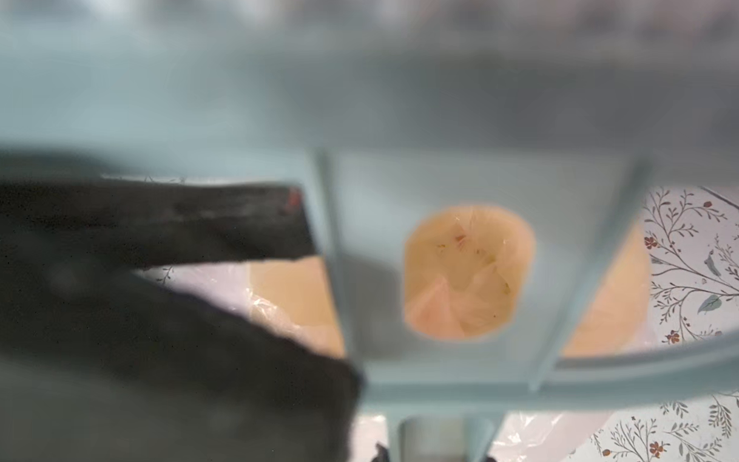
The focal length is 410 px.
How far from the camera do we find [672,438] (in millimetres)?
367

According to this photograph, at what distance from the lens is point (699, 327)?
0.400 m

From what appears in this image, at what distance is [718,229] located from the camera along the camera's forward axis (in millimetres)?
437

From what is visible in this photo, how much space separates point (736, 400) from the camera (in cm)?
36.6

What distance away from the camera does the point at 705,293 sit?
41.2 centimetres

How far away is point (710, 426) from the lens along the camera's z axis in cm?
36.3

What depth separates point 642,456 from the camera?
1.203 feet
